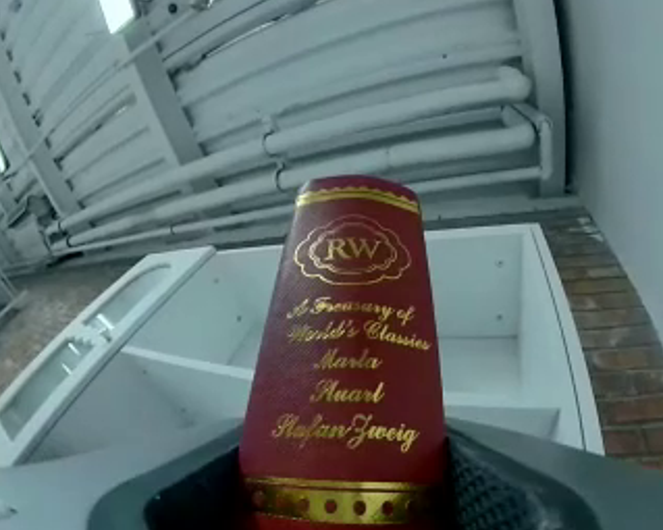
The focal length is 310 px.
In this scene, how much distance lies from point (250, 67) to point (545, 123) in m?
1.416

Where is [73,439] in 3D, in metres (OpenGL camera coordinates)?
(-0.446, -0.302, -0.419)

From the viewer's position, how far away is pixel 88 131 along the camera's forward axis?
7.066ft

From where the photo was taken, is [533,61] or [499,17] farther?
[499,17]

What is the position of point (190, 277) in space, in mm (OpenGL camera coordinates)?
(-328, -29, -700)

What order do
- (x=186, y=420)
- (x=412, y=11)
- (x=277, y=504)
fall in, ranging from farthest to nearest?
(x=412, y=11) → (x=186, y=420) → (x=277, y=504)

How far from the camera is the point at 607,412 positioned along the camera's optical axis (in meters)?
0.433

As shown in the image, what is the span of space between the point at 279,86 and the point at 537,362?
1637 mm

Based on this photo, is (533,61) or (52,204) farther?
(52,204)

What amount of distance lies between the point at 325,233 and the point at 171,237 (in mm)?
2038

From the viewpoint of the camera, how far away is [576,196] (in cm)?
102.7

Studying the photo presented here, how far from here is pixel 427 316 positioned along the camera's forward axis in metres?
0.101

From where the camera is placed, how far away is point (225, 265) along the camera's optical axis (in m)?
0.769

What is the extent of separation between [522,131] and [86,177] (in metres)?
3.336

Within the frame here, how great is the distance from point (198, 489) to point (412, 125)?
1489 mm

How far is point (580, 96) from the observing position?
0.840 m

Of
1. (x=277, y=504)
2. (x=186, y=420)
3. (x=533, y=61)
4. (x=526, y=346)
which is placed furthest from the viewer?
(x=533, y=61)

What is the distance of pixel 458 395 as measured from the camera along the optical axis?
28.0 centimetres

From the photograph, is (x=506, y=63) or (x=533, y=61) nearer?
(x=533, y=61)

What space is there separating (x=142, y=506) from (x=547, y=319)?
1.316 ft

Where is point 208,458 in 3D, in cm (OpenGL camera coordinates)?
(-3.2, -5.1, -7.3)

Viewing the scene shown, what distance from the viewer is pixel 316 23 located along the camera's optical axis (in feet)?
4.156

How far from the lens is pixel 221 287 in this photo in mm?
783
